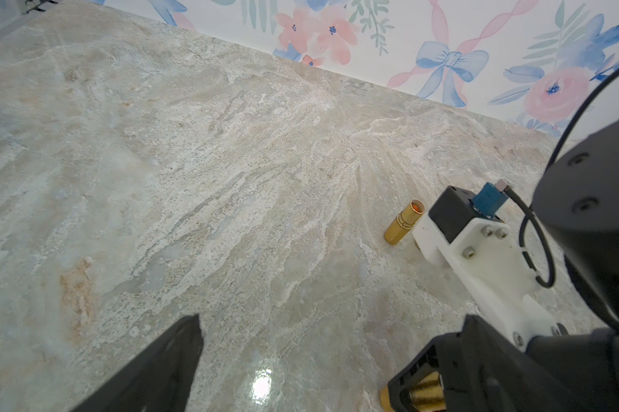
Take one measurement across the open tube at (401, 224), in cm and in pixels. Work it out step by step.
Actual size ≈ 5.8 cm
Edges: (386, 241), (421, 203)
Size in the image = sqrt((421 - 386)^2 + (241 - 203)^2) = 52 px
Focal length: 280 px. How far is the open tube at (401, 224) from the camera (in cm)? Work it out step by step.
Depth = focal length * actual size / size in the image = 280 * 5.8 / 52 = 31.2 cm
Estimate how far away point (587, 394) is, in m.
0.109
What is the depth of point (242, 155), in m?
0.325
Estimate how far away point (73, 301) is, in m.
0.196
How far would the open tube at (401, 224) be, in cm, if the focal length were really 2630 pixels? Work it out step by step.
Depth = focal length * actual size / size in the image = 2630 * 5.8 / 52 = 293.3 cm
